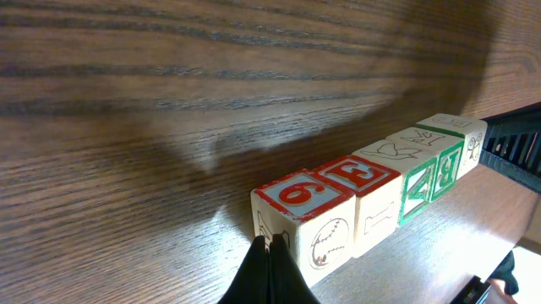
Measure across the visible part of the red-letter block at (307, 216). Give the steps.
Real size ≈ 4.2 cm
Edge pixels: (272, 182), (349, 257)
Apparent size = √((349 − 272)² + (257 − 182)²) = 107 px
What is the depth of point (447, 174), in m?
0.146
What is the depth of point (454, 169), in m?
0.150
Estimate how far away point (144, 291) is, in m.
0.094
